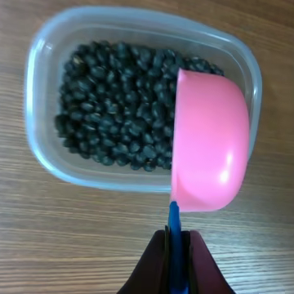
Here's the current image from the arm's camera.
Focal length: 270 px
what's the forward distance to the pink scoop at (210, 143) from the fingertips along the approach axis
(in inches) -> That'd be 1.1 in.
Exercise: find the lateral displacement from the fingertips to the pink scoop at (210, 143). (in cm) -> 1.3 cm right to line up with the pink scoop at (210, 143).
